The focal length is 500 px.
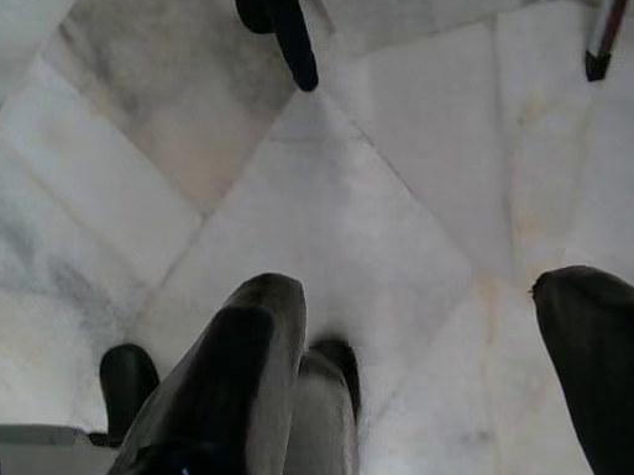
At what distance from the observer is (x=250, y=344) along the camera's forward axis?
2.72 inches

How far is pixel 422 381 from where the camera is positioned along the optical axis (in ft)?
2.053

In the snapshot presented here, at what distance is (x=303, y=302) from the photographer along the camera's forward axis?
0.346 ft

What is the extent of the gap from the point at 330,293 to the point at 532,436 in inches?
12.39

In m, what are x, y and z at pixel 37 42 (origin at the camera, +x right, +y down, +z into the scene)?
(-0.370, -0.259, 0.685)

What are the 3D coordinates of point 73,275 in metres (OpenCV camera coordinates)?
(-0.317, 0.050, 0.670)

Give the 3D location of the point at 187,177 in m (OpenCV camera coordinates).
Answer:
(-0.167, -0.079, 0.658)

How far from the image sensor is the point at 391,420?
0.629 m

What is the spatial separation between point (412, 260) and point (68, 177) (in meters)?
0.462

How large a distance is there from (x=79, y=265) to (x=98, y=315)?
69mm

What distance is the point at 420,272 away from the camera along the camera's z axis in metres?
0.628

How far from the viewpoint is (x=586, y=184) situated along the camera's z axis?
0.616 metres

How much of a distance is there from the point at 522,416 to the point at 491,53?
0.467 m

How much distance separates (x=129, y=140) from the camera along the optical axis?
0.668 meters

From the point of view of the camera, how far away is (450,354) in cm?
62.3

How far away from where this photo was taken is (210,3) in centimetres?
66.3

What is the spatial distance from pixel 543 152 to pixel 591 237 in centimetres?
12.5

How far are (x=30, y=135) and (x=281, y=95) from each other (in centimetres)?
33.7
